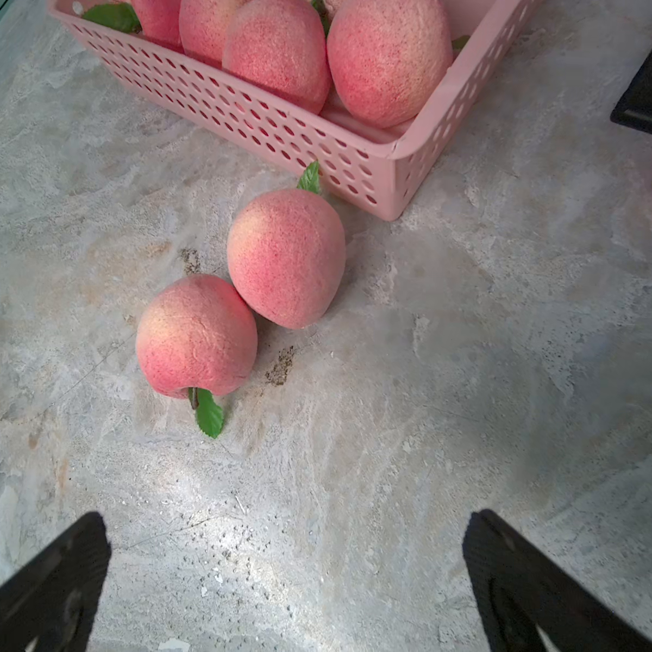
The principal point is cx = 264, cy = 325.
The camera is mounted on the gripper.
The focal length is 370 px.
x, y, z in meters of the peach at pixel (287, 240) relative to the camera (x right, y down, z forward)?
0.006, -0.042, 0.199

